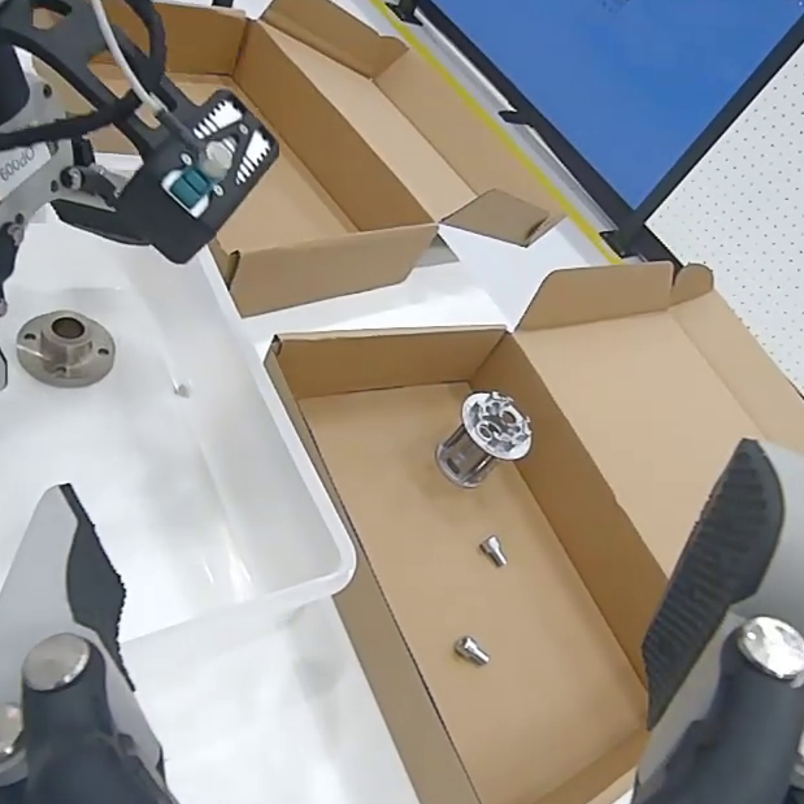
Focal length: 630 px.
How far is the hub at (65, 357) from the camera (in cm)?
38.8
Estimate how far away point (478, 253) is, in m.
0.689
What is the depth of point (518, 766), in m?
0.363
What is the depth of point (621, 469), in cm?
46.0
